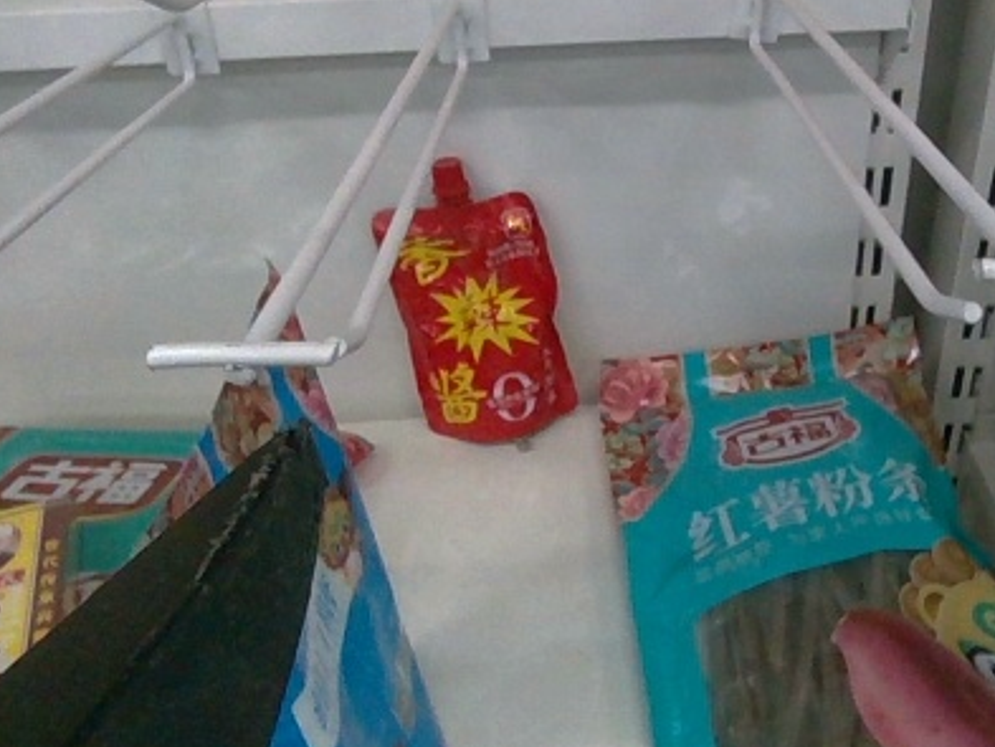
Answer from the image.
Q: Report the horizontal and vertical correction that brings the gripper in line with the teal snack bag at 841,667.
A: 7.8 cm to the right, 30.0 cm down.
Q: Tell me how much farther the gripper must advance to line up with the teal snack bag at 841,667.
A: Roughly 20.3 cm.
